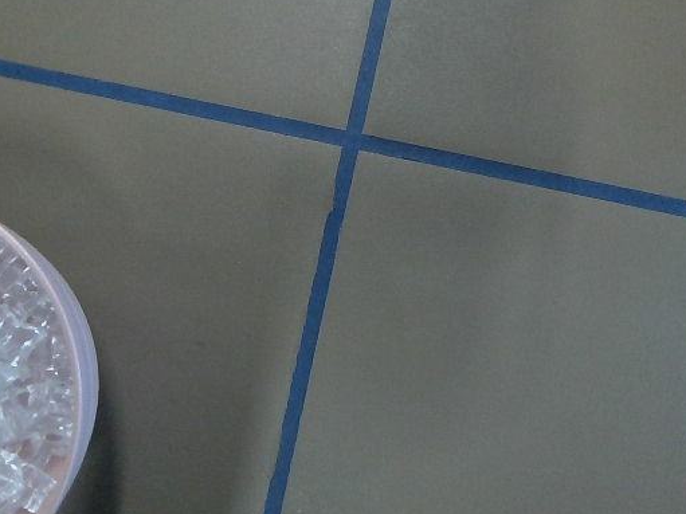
estimated depth of point <461, 206>:
377 mm
sensor-to-point <420, 469> distance:
372 mm
point <14, 466> or point <445, 95> farther away:
point <445, 95>
point <116, 218>/point <47, 380> closer to camera:
point <47, 380>
point <623, 159> depth (from camera):
378 mm
dist point <461, 206> to point <47, 380>:
249 mm
point <420, 469> to point <623, 159> straight line:
224 mm
